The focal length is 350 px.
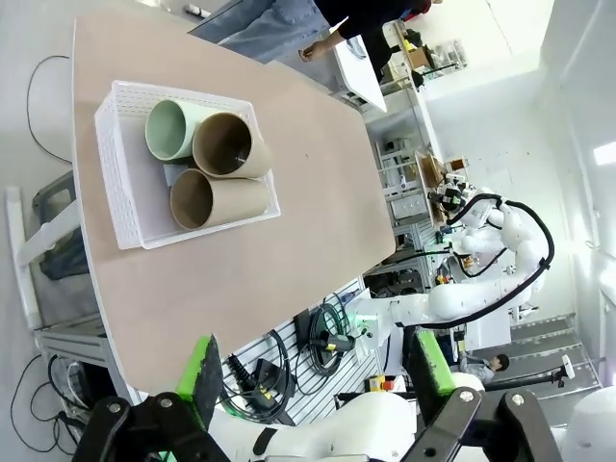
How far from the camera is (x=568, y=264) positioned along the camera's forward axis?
4161 millimetres

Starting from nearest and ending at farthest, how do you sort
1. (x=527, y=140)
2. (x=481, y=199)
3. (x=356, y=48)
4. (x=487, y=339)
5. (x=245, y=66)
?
(x=245, y=66) → (x=481, y=199) → (x=356, y=48) → (x=487, y=339) → (x=527, y=140)

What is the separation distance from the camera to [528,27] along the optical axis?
11.029 feet

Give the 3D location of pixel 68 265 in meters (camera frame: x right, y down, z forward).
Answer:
(-0.751, 0.093, 0.916)

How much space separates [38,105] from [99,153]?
1.008 metres

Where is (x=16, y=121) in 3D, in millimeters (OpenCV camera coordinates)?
(-1051, -412, 891)

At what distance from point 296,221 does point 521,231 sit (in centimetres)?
77.6

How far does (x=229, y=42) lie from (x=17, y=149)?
0.960 m

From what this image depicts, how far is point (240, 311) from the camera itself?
574 millimetres

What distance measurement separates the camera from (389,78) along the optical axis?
13.384ft

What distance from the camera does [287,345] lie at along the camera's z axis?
876 millimetres

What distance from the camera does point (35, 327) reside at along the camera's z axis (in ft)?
2.831

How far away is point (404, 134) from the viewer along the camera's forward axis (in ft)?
14.550

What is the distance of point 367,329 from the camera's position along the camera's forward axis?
1.216 m

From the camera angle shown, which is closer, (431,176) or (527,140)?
(431,176)

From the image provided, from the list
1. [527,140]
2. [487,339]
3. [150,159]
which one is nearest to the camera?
[150,159]

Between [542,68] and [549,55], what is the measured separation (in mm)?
224

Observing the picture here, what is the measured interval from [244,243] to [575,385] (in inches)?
182.00

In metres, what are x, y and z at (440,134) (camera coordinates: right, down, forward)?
(1.999, -1.525, 4.834)

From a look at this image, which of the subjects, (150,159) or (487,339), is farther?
(487,339)

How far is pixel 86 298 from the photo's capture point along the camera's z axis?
3.545 feet

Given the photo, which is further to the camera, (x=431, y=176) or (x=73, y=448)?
(x=431, y=176)

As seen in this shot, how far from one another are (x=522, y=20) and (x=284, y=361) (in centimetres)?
502.0
